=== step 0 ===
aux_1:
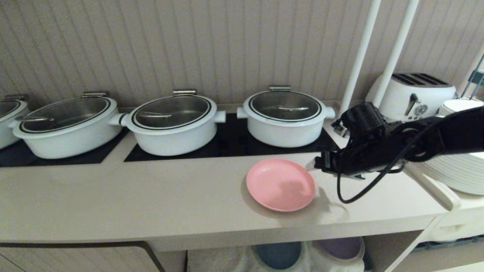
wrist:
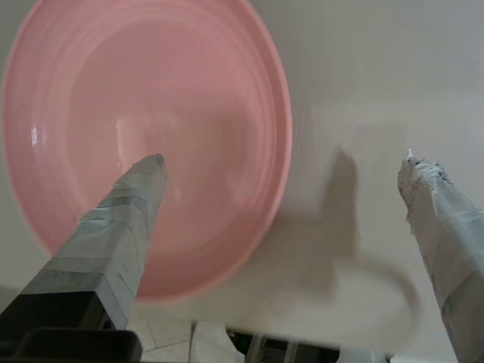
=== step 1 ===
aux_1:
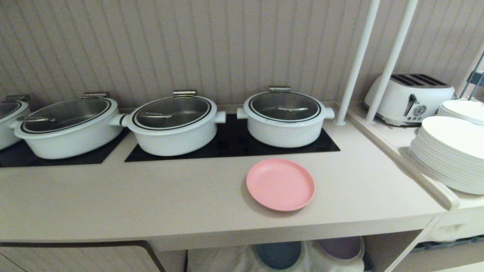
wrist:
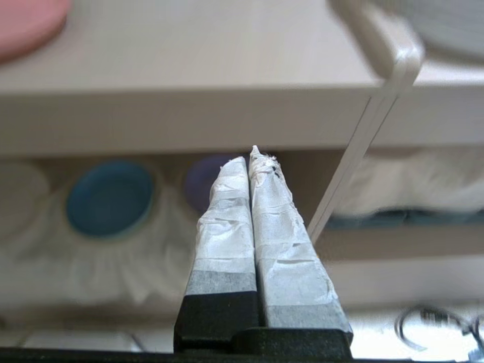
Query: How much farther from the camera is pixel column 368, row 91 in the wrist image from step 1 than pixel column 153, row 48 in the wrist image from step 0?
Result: 12.7 cm
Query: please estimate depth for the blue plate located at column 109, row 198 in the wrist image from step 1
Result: 71.4 cm
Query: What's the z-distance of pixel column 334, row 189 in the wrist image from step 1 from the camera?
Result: 50.1 cm
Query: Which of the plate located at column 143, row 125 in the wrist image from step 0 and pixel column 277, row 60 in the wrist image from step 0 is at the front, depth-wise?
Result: pixel column 277, row 60 in the wrist image from step 0
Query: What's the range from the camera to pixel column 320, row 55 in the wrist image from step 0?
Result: 17.8 cm
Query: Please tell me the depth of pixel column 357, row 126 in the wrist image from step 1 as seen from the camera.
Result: 39.0 cm
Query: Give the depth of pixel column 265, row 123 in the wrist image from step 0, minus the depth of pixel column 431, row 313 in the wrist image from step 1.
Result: -86.8 cm
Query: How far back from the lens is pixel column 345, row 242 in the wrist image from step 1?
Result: 77.2 cm
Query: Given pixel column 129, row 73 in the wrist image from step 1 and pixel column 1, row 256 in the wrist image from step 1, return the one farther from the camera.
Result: pixel column 1, row 256 in the wrist image from step 1
